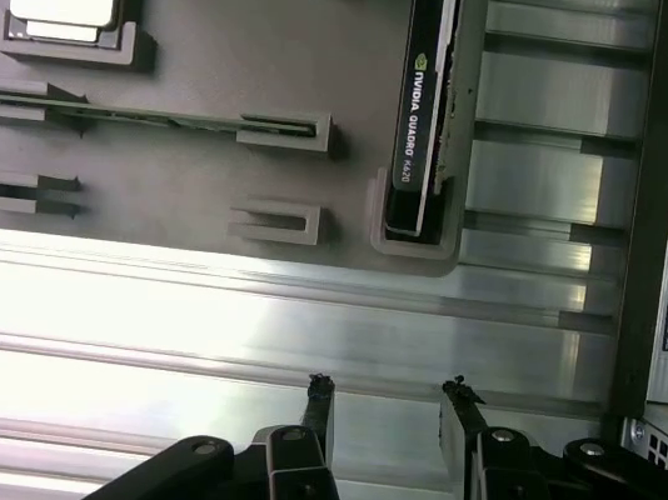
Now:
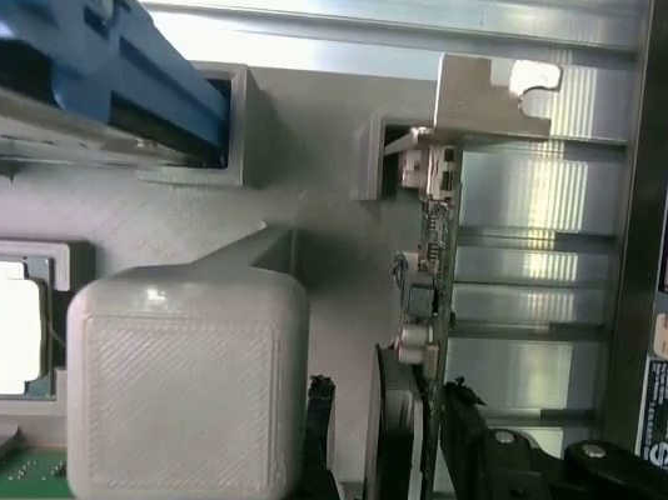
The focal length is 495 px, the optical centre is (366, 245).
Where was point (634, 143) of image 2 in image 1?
out of view
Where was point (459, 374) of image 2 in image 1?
[497, 88]
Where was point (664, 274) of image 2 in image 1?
out of view
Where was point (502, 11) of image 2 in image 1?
out of view
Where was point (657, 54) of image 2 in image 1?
out of view
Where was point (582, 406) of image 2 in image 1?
[622, 133]
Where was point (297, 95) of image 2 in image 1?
out of view
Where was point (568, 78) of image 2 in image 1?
out of view
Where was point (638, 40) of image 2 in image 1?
out of view
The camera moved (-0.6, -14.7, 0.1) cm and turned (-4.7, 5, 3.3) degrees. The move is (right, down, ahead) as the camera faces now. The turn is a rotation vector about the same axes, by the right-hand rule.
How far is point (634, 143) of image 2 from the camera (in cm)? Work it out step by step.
Same point in image 1: out of view, so can't triangulate
Estimated depth: about 19.6 cm
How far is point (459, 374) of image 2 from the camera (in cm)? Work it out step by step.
Same point in image 1: (497, 88)
Lens distortion: small
With the camera's turn undone = (497, 88) rotated by (4.7, -5, -3.3) degrees = (444, 39)
Parallax in y = 39 - 374 = -335 px
Pixels from centre = 39 - 245 = -206 px
Depth = (focal length * move down - pixels from centre * move ahead) / parallax = (495 * (-14.7) - (-206) * 0.1) / (-335) = (-7276.5 - (-20.6)) / (-335) = -7255.9 / (-335) = 21.7 cm
